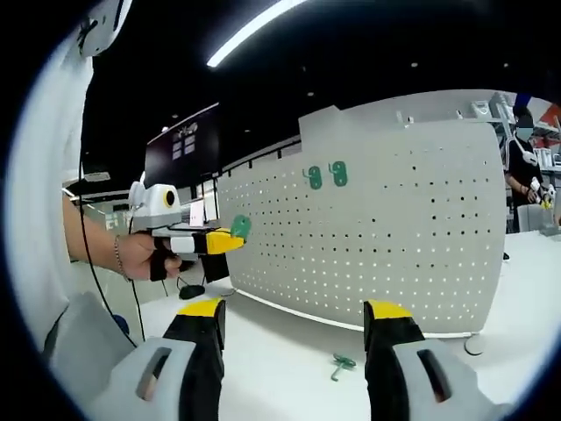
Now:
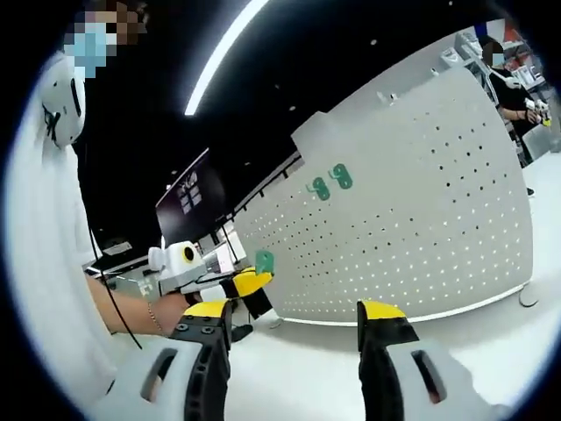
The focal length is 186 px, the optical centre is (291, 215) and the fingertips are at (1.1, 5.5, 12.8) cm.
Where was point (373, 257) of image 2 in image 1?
[342, 257]
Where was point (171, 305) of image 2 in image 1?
[138, 245]
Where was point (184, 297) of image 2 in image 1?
[153, 240]
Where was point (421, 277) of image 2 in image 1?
[380, 291]
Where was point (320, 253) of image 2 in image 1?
[293, 237]
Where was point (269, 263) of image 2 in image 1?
[245, 229]
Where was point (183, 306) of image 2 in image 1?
[149, 249]
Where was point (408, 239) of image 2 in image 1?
[380, 253]
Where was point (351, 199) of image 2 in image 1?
[340, 197]
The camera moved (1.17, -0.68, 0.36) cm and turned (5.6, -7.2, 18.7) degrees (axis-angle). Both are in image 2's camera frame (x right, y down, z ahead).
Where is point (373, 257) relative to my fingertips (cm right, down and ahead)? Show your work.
Same point in image 1: (342, 257)
Lens distortion: too large to triangulate
Depth ≈ 30.3 cm
Right of the camera ≈ 14.8 cm
Down from the camera ≈ 7.5 cm
From the fingertips = (right, down, depth) − fingertips = (14.8, 7.5, 30.3) − (1.1, 5.5, 12.8) = (13.7, 2.0, 17.5) cm
Between the fingers? no
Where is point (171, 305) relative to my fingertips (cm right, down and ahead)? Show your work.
Same point in image 1: (138, 245)
Lens distortion: too large to triangulate
Depth ≈ 20.8 cm
Right of the camera ≈ -17.7 cm
Down from the camera ≈ 13.3 cm
From the fingertips = (right, down, depth) − fingertips = (-17.7, 13.3, 20.8) − (1.1, 5.5, 12.8) = (-18.8, 7.8, 8.0) cm
Between the fingers? no
